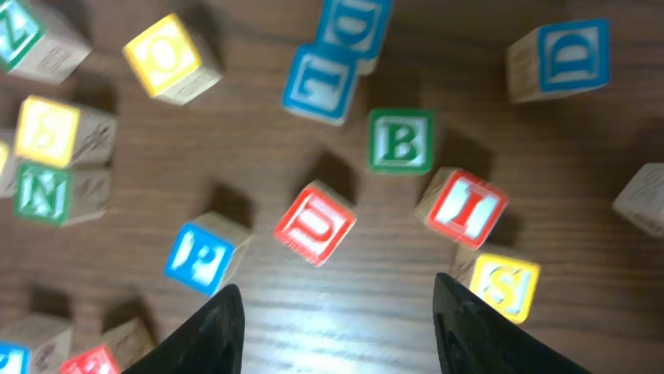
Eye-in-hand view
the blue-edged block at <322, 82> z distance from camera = 16.0 cm.
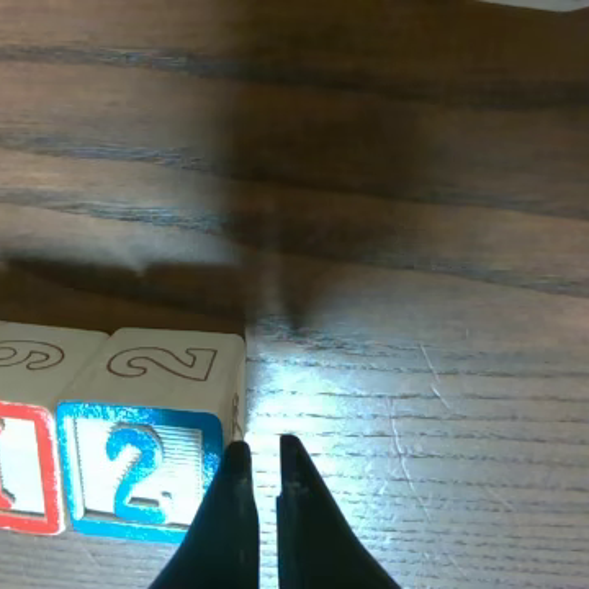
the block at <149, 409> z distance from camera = 9.1 cm.
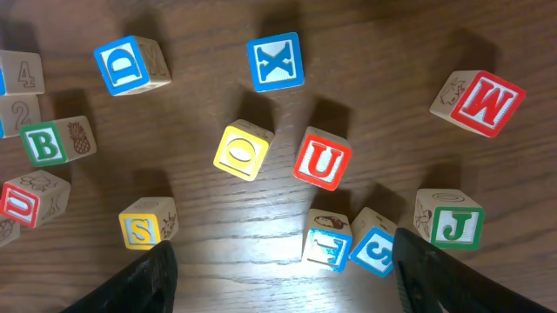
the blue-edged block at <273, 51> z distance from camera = 16.3 cm.
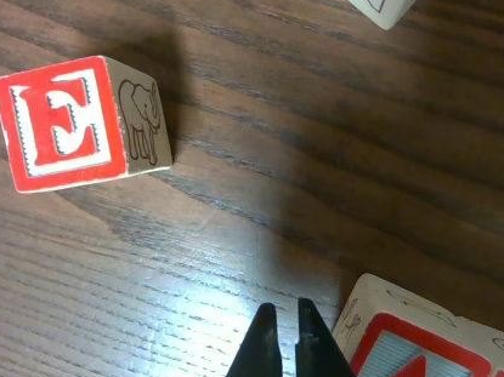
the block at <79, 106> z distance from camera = 9.3 cm.
